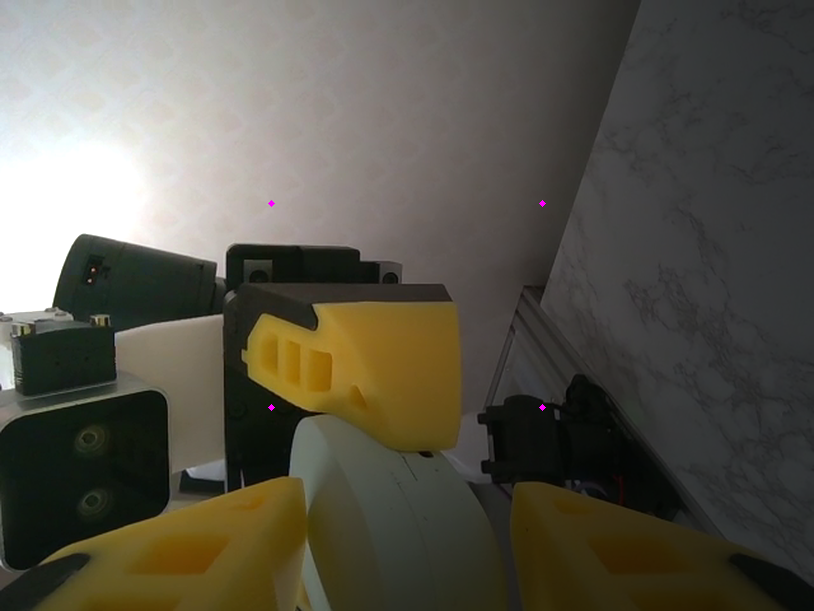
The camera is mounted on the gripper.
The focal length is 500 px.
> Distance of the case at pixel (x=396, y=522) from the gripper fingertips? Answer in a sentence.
It measures 0.6 inches.
